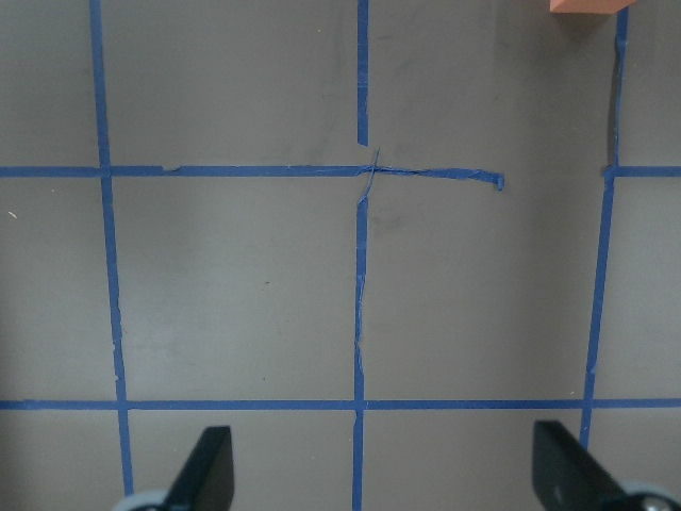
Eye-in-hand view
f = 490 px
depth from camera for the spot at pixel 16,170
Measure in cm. 46.7 centimeters
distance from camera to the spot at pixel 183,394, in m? 0.509 meters
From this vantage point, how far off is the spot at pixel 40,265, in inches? 19.0 inches
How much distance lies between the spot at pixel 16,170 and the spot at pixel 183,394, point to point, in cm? 27.0 centimeters
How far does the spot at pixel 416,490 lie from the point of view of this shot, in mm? 531 millimeters
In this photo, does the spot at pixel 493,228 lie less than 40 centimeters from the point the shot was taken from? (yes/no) no
